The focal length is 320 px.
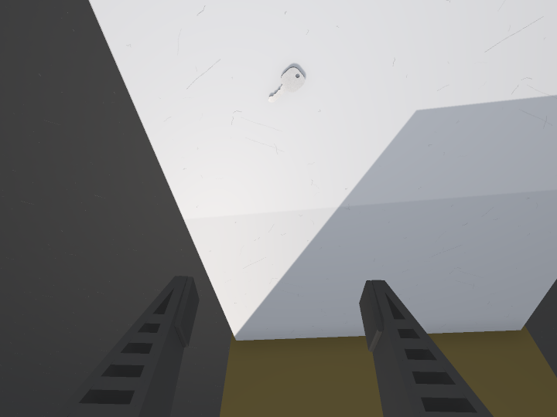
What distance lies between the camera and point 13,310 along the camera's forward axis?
6.151 ft

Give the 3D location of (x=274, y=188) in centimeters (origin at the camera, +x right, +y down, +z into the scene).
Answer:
(-0.5, -2.5, 40.3)

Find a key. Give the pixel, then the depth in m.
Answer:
(288, 83), 0.314 m

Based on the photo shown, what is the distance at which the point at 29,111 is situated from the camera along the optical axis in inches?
41.72

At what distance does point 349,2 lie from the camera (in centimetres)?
27.2

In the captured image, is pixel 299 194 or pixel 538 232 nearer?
pixel 299 194

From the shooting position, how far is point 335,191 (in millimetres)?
403

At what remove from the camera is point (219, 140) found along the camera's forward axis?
14.20 inches

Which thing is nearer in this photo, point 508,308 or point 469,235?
point 469,235

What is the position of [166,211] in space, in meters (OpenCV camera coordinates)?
(-0.472, 0.015, 1.333)

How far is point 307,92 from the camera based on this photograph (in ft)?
1.06

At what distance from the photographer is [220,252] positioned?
48.4 centimetres

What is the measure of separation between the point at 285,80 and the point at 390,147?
0.466 feet

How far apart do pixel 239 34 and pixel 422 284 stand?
45.9cm

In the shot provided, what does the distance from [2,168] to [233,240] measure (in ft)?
4.13

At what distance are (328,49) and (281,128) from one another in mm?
91

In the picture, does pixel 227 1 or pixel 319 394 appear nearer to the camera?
pixel 227 1

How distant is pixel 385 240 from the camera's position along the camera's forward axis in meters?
0.46
